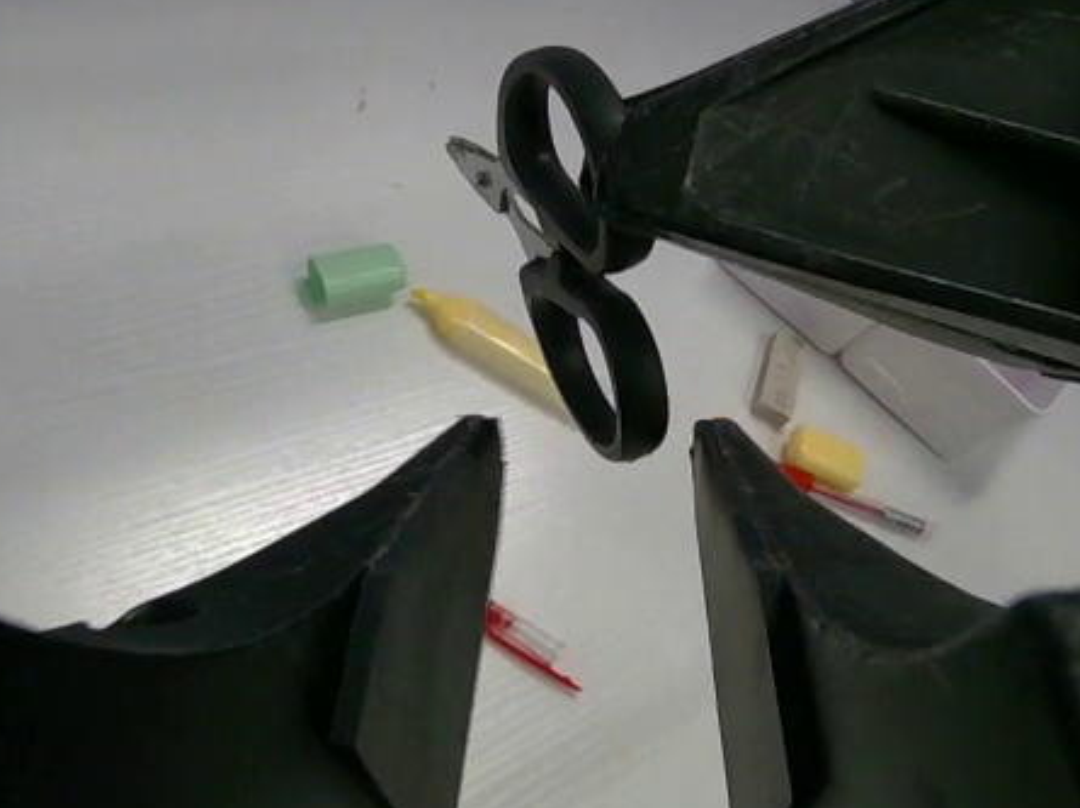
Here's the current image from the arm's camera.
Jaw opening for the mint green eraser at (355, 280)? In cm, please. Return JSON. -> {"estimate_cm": 2.7}
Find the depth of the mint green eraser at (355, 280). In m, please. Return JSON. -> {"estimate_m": 0.410}
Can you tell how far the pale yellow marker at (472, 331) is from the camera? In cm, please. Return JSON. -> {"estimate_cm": 43.1}
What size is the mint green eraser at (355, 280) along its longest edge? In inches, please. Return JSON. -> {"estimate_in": 1.7}
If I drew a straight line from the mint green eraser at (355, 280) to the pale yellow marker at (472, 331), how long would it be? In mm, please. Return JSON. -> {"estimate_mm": 56}
